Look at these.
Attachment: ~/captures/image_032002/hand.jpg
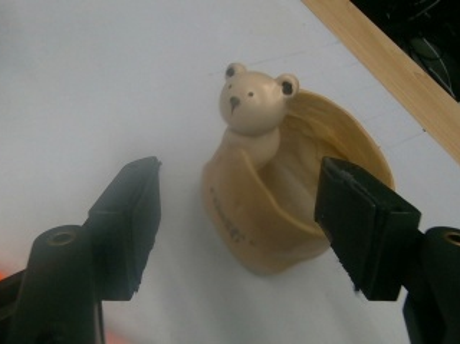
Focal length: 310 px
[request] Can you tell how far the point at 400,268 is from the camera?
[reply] 0.077 m
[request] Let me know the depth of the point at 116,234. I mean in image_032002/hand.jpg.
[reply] 0.071 m
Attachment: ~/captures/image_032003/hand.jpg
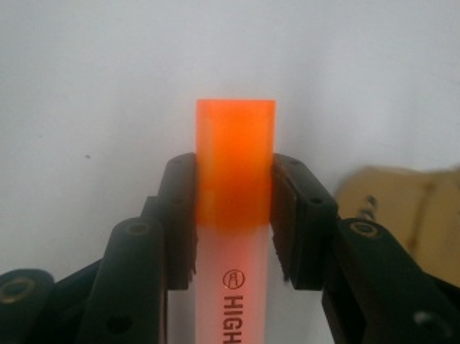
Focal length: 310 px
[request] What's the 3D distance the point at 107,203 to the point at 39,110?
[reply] 0.052 m
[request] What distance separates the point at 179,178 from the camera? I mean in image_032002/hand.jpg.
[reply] 0.206 m
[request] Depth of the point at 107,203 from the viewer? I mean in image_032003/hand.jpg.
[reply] 0.139 m
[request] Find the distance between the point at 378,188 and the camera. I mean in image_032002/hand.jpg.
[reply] 0.084 m
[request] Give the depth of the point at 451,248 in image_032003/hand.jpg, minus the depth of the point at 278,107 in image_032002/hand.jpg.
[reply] -0.021 m
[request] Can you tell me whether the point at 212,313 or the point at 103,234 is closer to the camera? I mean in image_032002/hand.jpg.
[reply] the point at 103,234
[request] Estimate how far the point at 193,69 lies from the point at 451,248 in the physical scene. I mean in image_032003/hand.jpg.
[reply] 0.133 m
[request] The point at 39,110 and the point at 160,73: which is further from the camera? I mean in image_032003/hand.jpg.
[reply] the point at 160,73
